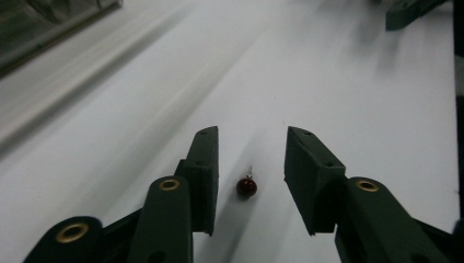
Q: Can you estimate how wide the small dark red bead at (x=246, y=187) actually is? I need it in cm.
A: ~1.1 centimeters
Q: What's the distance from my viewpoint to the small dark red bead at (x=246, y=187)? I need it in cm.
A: ~13.0 centimeters
